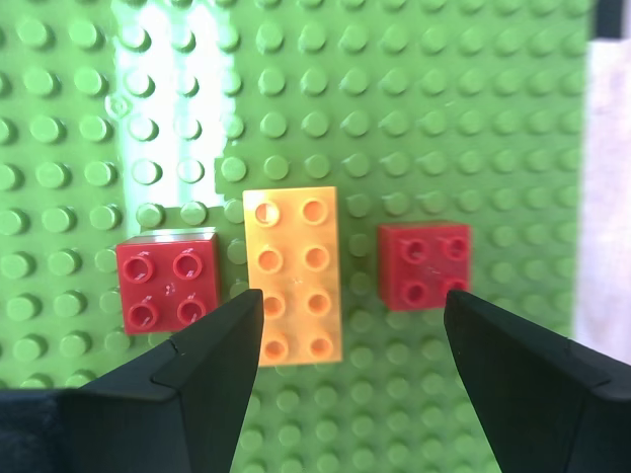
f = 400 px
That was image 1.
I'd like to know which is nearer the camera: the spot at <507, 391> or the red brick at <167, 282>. the spot at <507, 391>
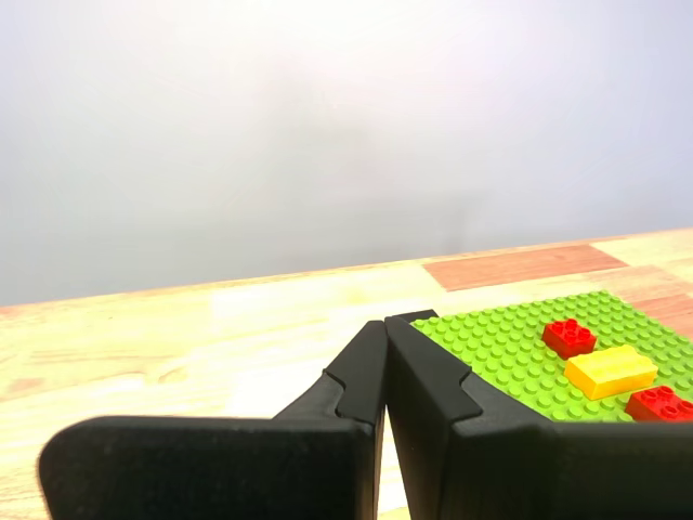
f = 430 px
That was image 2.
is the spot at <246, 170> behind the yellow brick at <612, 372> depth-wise yes
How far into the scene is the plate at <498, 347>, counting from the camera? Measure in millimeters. approx. 401mm
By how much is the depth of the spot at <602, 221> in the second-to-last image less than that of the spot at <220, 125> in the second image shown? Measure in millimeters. 725mm
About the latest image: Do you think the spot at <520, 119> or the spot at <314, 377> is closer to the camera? the spot at <314, 377>
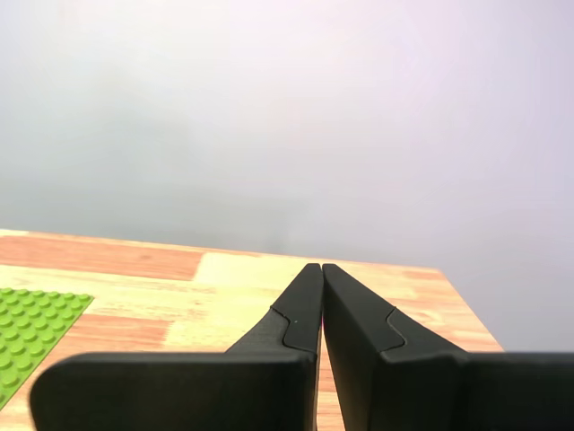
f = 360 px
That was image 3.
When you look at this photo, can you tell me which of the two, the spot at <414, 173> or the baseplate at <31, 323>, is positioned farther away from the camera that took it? the spot at <414, 173>
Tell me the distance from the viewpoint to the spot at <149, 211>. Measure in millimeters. approx. 1052mm
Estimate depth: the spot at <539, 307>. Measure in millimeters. approx. 1200mm
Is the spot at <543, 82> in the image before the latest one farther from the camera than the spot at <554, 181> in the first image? yes
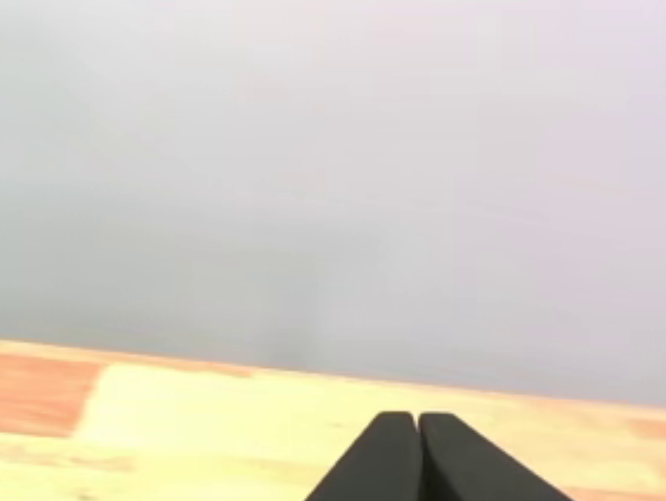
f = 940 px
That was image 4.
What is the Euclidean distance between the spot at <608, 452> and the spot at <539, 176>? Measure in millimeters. approx. 574mm
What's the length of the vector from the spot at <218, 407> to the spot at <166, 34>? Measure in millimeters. approx. 582mm
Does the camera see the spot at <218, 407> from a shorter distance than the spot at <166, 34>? yes
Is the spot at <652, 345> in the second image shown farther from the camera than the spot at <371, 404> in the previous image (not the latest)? yes
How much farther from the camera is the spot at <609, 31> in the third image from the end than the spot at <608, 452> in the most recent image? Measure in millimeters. 588mm
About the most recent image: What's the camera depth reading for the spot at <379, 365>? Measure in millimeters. approx. 1107mm
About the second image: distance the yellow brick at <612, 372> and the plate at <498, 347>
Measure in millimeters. approx. 93mm
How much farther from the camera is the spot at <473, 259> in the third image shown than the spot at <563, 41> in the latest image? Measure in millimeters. 150mm
